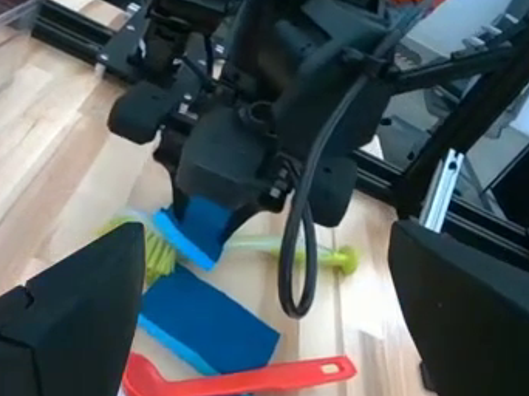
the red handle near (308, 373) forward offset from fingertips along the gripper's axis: 0.19 meters
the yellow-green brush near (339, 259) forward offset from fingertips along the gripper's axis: 0.34 meters
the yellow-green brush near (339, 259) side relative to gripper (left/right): right
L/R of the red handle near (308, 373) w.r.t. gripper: right
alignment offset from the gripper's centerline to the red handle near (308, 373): right by 0.05 meters, down by 0.21 meters
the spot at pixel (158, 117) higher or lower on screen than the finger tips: higher
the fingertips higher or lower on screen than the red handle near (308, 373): higher
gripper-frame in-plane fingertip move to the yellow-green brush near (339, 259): right by 0.10 meters, down by 0.20 meters
